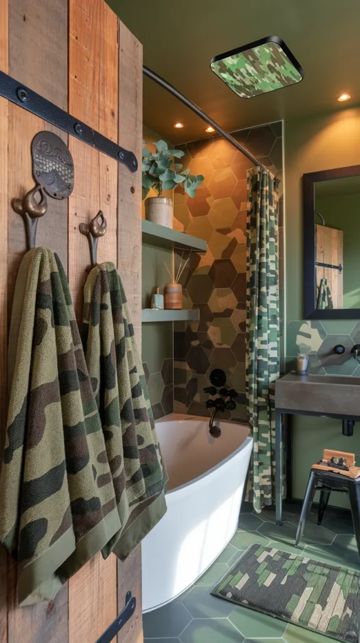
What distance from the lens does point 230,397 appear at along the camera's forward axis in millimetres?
3215

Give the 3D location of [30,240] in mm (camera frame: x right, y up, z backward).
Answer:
(-284, 154, -796)

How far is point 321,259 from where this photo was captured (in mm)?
3010

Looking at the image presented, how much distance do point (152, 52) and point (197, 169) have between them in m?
1.17

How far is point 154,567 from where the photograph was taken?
6.10 ft

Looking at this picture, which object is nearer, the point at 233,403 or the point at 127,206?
the point at 127,206

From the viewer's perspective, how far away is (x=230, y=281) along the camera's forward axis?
10.8 ft

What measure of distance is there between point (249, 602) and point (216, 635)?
0.26 meters

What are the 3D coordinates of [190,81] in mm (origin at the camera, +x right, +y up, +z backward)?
(64, 1471, -2578)

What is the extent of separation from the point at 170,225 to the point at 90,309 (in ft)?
5.90

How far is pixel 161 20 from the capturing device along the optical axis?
6.76 feet

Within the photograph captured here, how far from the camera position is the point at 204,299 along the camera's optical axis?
339 centimetres

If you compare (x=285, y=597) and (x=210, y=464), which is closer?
(x=285, y=597)

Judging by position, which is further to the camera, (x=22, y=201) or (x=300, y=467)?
(x=300, y=467)

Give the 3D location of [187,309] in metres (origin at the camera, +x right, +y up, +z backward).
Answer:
(0.06, 0.09, -3.28)

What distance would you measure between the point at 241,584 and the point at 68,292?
1.94 m

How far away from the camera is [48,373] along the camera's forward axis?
0.75 metres

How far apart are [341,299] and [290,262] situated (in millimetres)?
454

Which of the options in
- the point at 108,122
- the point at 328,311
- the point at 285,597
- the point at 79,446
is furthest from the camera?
the point at 328,311

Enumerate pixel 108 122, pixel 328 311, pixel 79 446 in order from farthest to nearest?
pixel 328 311
pixel 108 122
pixel 79 446

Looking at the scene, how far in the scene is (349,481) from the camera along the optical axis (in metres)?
2.29

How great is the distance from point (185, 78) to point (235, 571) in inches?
111

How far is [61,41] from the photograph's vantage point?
0.88 metres
